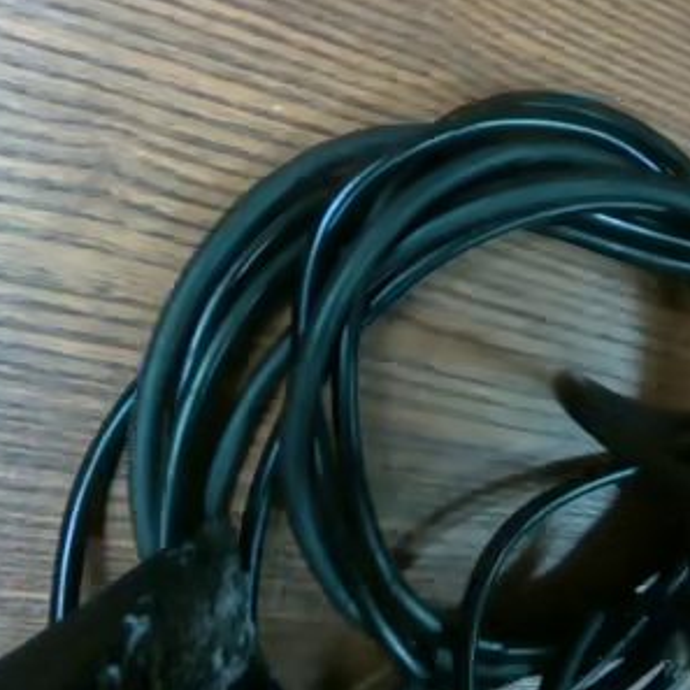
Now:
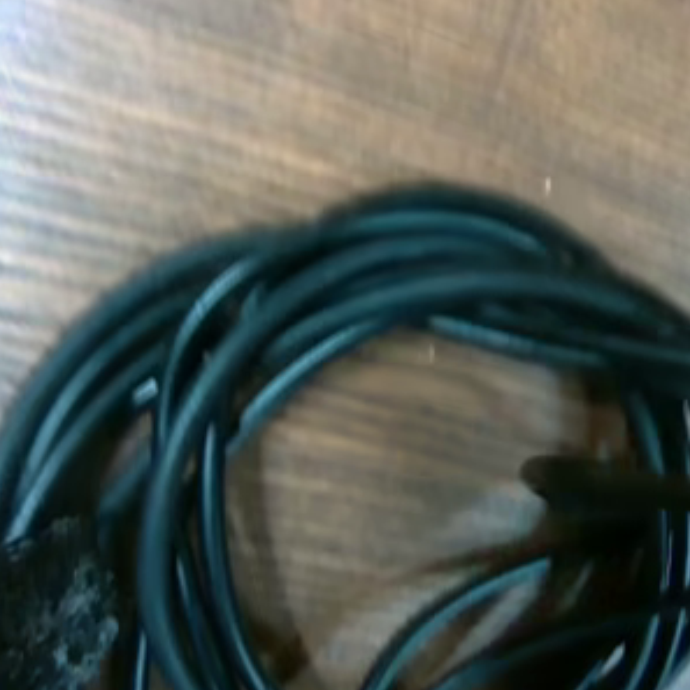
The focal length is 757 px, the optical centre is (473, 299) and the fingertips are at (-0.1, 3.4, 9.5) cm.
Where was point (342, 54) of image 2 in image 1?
out of view
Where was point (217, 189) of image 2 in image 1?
[125, 116]
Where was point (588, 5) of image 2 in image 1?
out of view
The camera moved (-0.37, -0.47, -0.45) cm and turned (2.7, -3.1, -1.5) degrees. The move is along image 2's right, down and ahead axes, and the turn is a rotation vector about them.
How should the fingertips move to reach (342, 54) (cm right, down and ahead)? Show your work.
Same point in image 1: out of view, so can't triangulate
Estimated depth ~ 11.2 cm
Right of the camera = (x - centre x) * depth / focal length = (342 - 473) * 11.2 / 757 = -1.9 cm
Down from the camera = (y - centre y) * depth / focal length = (54 - 299) * 11.2 / 757 = -3.6 cm
Offset = (right, down, depth) - fingertips = (-1.9, -3.6, 11.2) - (-0.1, 3.4, 9.5) = (-1.8, -7.0, 1.7) cm
Would closing now pinch that exact spot? no
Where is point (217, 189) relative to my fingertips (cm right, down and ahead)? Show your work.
Same point in image 1: (125, 116)
Lens distortion: small
Without the rotation = (125, 116) rotated by (-2.7, 3.1, 1.5) degrees = (181, 149)
Parallax in y = 149 - 189 = -40 px
Pixels from centre = 149 - 299 = -150 px
Depth = (focal length * move down - pixels from centre * move ahead) / parallax = (757 * (-0.47) - (-150) * (-0.45)) / (-40) = (-355.79 - 67.5) / (-40) = -423.29 / (-40) = 10.6 cm
Right of the camera = (x - centre x) * depth / focal length = (217 - 473) * 10.6 / 757 = -3.6 cm
Down from the camera = (y - centre y) * depth / focal length = (189 - 299) * 10.6 / 757 = -1.5 cm
Offset = (right, down, depth) - fingertips = (-3.6, -1.5, 10.6) - (-0.1, 3.4, 9.5) = (-3.5, -4.9, 1.1) cm
Would closing now pinch that exact spot? no
